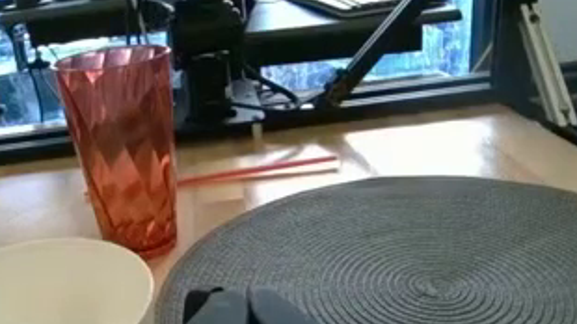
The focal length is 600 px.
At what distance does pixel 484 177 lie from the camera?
1.932 ft

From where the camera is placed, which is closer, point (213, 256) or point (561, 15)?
point (213, 256)

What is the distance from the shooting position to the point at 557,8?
2.772 ft

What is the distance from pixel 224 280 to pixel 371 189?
0.643 ft

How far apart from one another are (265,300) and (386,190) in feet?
1.597

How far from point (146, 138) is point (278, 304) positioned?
38.3cm

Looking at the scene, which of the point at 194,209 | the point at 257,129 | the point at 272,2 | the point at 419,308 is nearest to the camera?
the point at 419,308

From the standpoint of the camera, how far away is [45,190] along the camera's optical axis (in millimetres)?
652

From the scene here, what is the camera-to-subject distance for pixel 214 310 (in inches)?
3.56

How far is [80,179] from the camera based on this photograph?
67.7 centimetres

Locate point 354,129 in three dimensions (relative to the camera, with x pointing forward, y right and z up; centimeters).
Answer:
(75.5, 7.6, 3.8)

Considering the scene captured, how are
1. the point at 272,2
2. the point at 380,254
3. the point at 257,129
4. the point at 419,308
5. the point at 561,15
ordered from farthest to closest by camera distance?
the point at 272,2 > the point at 561,15 > the point at 257,129 > the point at 380,254 > the point at 419,308

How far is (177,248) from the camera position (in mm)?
499

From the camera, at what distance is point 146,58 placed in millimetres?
482

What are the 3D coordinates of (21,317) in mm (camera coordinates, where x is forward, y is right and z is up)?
(372, -177, -103)

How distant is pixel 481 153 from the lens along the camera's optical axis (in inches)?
25.54

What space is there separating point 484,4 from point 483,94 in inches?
4.51

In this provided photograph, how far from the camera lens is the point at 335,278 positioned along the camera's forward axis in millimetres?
432

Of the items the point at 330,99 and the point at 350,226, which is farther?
the point at 330,99

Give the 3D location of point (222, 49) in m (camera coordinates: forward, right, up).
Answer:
(0.735, -0.082, 0.135)

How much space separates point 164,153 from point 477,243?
0.810 ft

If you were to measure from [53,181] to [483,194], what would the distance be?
0.459 metres
